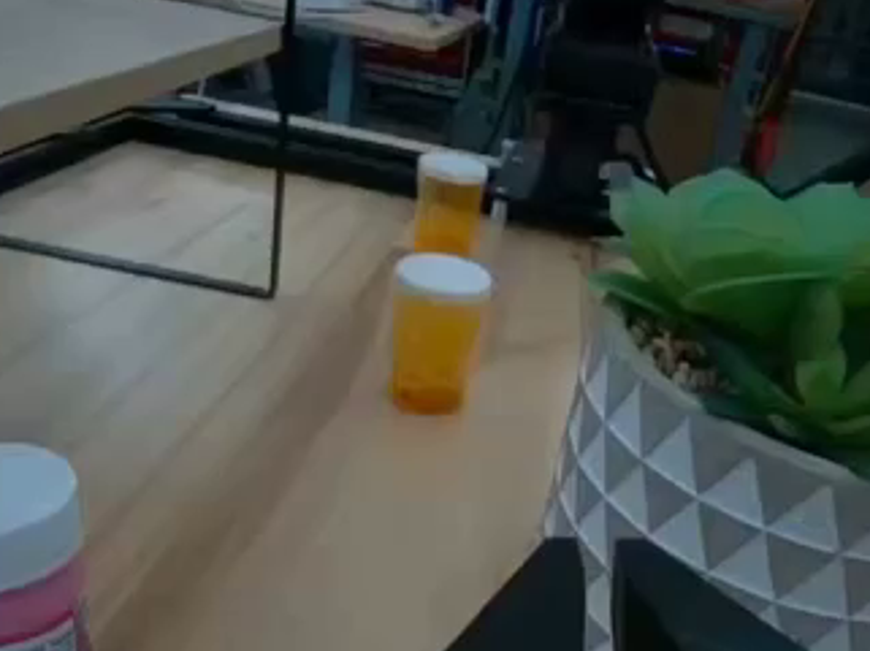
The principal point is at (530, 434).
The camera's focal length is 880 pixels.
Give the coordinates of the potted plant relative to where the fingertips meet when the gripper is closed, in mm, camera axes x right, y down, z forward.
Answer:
[60, -15, 84]
